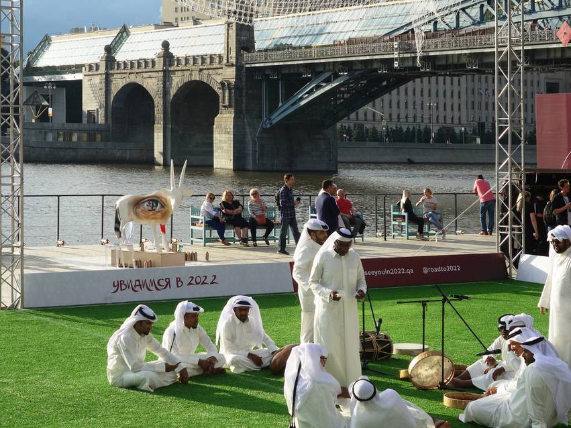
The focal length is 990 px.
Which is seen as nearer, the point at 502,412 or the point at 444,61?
the point at 502,412

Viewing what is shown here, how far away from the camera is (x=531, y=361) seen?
8.82 meters

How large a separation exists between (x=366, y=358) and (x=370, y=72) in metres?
58.4

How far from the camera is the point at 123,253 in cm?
1933

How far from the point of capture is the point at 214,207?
79.2 feet

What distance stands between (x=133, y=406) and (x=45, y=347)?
3.33 metres

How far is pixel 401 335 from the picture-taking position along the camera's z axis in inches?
532

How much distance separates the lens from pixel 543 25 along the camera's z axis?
72909mm

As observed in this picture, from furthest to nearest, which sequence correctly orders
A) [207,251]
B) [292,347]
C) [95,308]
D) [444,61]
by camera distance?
[444,61] → [207,251] → [95,308] → [292,347]

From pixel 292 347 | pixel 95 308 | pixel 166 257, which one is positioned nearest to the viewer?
pixel 292 347

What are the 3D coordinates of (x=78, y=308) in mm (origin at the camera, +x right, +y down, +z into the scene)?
(-3324, 1512, 15862)

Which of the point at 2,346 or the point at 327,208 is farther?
the point at 327,208

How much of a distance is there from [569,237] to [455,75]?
57.4m

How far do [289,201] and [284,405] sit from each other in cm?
1248

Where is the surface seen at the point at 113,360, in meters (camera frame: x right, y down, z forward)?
(-1.80, 1.54, 10.36)

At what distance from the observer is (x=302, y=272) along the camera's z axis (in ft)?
36.5

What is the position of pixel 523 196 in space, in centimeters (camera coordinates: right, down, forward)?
(487, -35, 2005)

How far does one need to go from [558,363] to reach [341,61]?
61.0 metres

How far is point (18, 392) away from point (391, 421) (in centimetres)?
419

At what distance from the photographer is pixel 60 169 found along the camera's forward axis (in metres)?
77.2

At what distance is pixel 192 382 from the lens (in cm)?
1069

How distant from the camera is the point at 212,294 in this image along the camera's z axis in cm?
1700

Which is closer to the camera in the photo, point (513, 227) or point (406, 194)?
point (513, 227)
